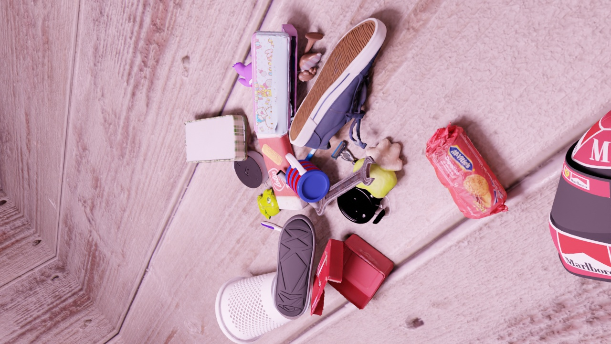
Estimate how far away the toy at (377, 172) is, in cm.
86.7
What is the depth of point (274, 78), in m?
0.85
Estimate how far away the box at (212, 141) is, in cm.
112.1
